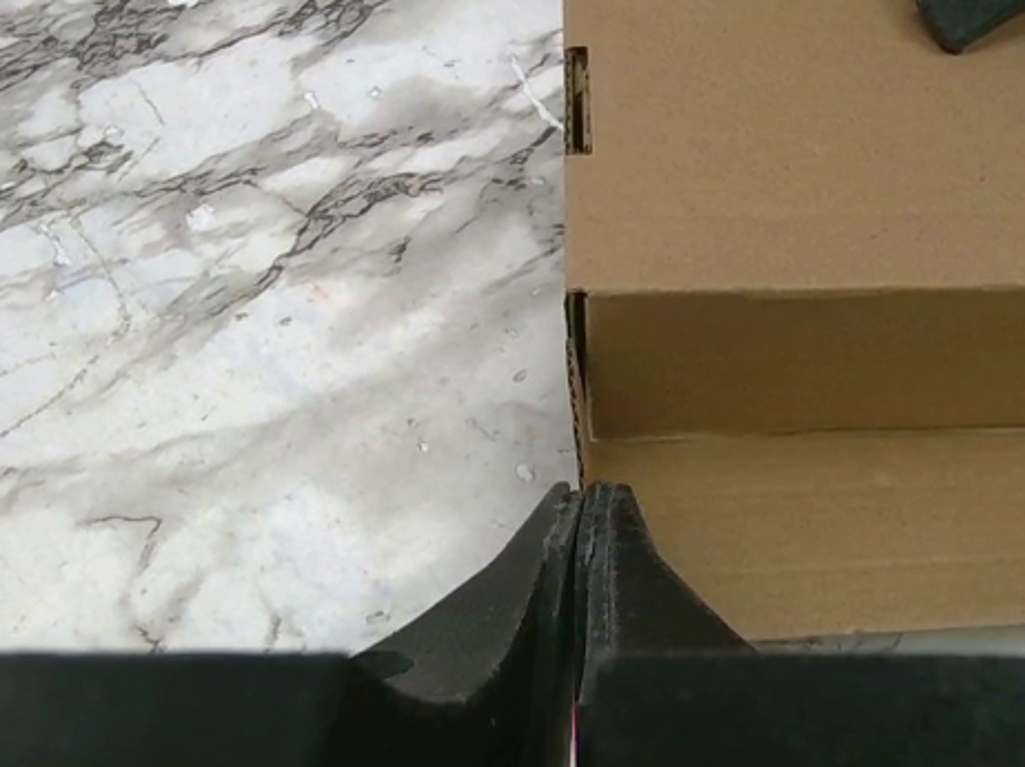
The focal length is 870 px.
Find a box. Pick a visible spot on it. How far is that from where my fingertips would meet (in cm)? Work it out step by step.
Where the fingertips would meet: at (587, 505), depth ≈ 14.9 cm
Box: at (955, 340), depth ≈ 16.2 cm
Ahead = object depth - fingertip depth = 16.2 - 14.9 = 1.3 cm
Right of the fingertips ≈ 6.8 cm
Down from the fingertips ≈ -2.9 cm
Total distance = √(ahead² + right² + down²) = √(1.3² + 6.8² + (-2.9)²) = 7.5 cm
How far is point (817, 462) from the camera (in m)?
0.185
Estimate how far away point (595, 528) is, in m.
0.119
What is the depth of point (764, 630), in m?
0.173
